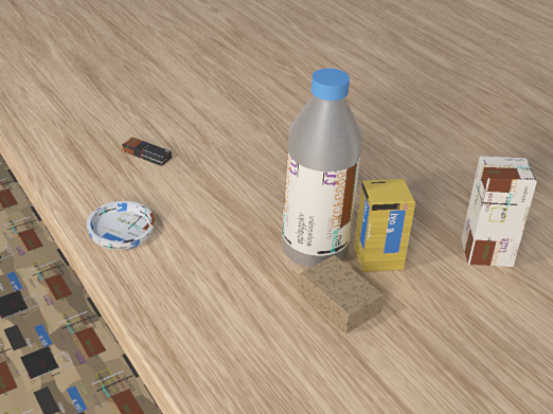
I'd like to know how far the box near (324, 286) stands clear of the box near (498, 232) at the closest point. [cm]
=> Roughly 10.6 cm.
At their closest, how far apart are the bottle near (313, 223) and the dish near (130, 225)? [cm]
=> Roughly 11.9 cm.
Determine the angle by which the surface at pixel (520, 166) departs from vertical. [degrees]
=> Roughly 90°.
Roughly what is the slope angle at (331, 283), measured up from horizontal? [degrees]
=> Roughly 0°.
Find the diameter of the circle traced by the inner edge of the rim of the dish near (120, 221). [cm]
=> Roughly 5.6 cm.
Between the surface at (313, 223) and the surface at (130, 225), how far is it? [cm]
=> Roughly 17.9 cm.
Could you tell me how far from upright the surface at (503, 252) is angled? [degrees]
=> Roughly 0°.
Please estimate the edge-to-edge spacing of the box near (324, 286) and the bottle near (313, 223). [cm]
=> Roughly 0.8 cm.
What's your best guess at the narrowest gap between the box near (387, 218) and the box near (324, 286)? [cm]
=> Roughly 2.2 cm.
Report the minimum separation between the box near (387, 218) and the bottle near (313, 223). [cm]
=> Roughly 0.5 cm.
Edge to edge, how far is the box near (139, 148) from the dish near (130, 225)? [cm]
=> Roughly 7.8 cm.
